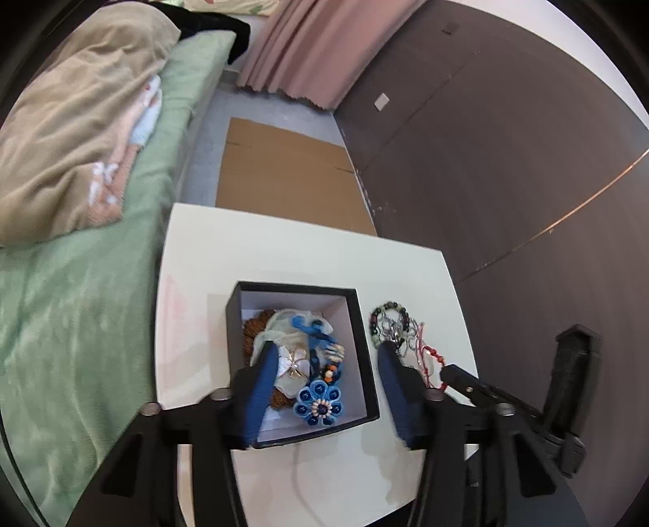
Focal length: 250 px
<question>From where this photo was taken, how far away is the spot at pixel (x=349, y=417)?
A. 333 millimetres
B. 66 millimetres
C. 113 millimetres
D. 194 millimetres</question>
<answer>D</answer>
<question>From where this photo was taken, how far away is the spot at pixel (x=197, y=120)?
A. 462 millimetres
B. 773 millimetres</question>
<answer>A</answer>
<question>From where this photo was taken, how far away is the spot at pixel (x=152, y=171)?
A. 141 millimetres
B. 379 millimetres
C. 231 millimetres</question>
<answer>C</answer>
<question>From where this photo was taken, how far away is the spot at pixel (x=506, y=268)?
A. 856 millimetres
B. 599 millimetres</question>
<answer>B</answer>
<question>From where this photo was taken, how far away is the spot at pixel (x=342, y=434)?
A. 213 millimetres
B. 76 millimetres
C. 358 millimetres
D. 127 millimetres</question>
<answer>A</answer>
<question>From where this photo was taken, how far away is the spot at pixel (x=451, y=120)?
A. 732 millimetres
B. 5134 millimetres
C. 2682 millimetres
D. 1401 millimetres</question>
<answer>A</answer>
